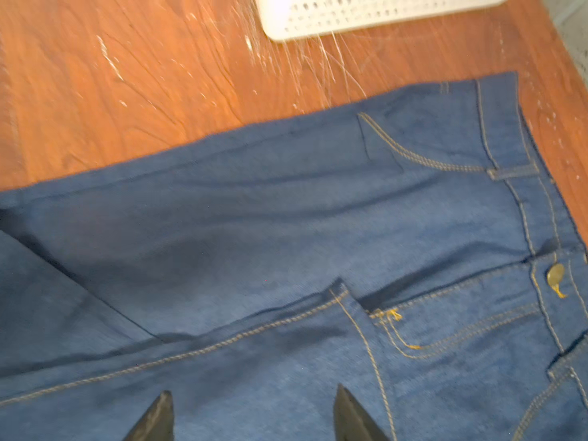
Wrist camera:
> left/right + up/down from the tool axis to the white perforated basket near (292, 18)
Report lengths in centimetres.
4.1 to the right, 16.0 up
> tool tip to the trousers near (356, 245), distance please
Report lengths in centimetres. Leave out the unit.
18.9
> Please tell me the depth of the white perforated basket as seen from the camera. Report lengths in centimetres. Leave out the unit.
27.1
